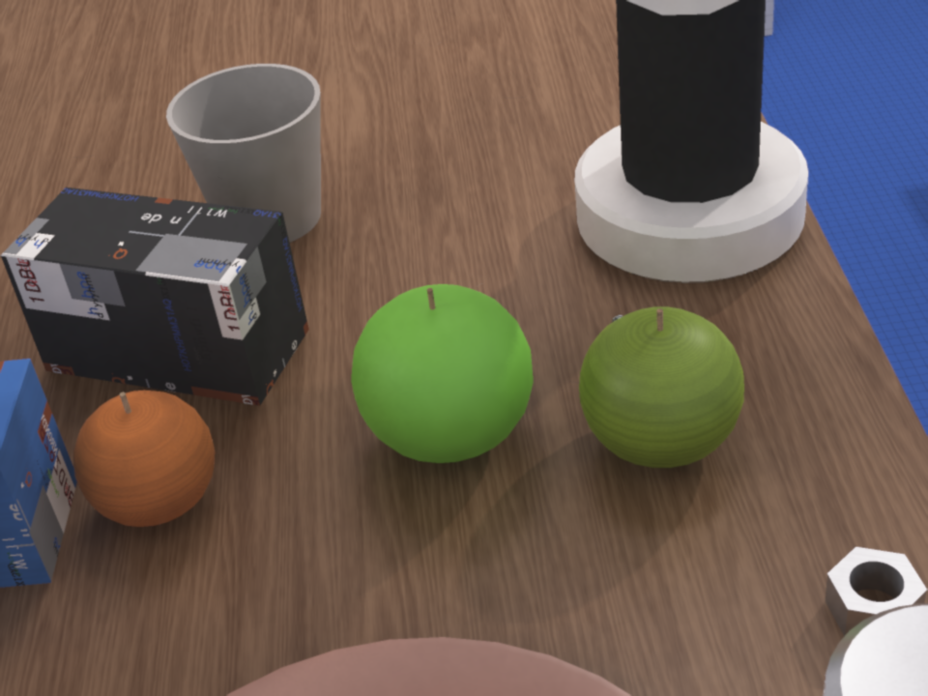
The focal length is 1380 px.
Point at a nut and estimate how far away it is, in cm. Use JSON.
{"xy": [870, 576], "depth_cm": 54.8}
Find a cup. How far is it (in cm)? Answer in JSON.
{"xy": [261, 159], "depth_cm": 73.2}
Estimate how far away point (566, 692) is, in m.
0.513
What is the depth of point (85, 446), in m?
0.594
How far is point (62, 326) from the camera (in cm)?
68.5
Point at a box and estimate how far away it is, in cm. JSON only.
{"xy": [159, 293], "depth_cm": 64.6}
